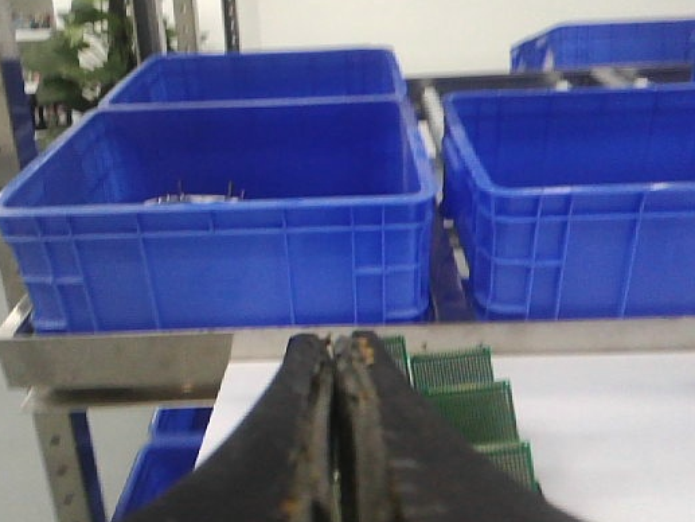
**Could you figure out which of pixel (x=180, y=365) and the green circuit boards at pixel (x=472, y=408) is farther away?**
Farther: pixel (x=180, y=365)

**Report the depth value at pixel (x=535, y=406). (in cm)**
About 59.2cm from the camera.

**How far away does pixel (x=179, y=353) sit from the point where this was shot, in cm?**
65.9cm or so.

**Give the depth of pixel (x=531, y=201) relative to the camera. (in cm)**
58.8cm, roughly.

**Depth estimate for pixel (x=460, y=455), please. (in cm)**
That's 7.6cm.

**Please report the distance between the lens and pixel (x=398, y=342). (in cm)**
It's about 52.1cm away.

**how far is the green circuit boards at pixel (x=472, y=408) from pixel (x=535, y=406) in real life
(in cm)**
That's roughly 16.3cm.

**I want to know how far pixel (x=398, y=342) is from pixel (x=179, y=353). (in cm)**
Somewhere around 25.0cm.

